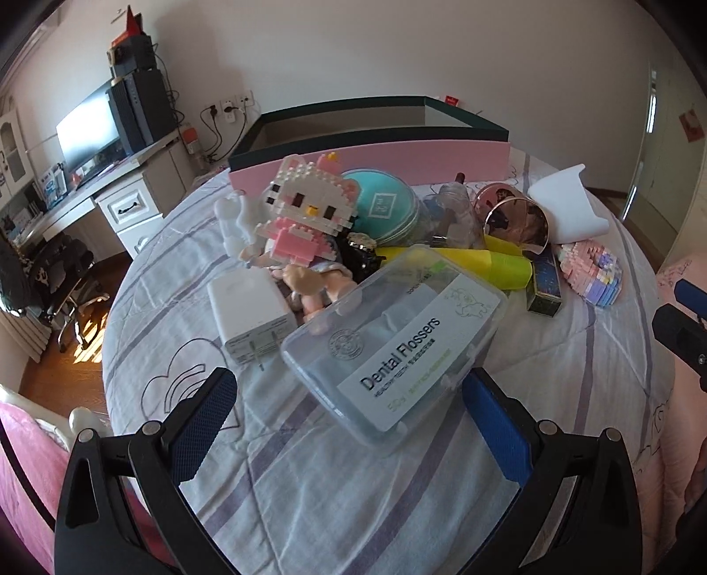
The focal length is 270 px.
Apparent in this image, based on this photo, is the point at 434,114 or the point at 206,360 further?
the point at 434,114

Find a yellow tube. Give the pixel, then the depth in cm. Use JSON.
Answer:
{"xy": [486, 263], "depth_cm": 13.6}

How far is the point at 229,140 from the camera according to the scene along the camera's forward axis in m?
1.156

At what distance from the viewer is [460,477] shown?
0.273 feet

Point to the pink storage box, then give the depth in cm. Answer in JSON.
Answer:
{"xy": [398, 162], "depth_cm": 22.7}

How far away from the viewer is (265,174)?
217 mm

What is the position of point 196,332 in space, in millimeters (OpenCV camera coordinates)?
(-93, 25, 148)

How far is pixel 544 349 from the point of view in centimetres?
11.6

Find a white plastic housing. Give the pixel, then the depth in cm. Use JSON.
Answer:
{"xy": [568, 208], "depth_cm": 13.0}

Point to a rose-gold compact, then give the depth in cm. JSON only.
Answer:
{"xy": [515, 221], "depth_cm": 14.1}

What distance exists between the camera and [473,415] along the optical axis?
0.094 metres

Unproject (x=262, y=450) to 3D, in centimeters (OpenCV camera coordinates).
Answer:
(-3.7, 6.9, 10.0)

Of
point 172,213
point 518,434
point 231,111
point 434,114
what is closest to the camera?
point 518,434

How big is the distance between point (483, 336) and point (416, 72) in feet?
4.932

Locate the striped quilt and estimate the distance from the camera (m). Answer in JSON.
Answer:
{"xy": [354, 487], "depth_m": 0.087}

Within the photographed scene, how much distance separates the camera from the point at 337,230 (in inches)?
5.26

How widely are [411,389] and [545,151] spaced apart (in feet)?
7.061

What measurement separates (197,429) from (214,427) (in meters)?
0.013

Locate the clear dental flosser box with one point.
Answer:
[398, 345]

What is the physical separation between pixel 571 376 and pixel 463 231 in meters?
0.111

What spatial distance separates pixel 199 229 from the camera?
0.232 m

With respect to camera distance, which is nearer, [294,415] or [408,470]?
[408,470]

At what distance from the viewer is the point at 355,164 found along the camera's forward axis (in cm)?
22.4
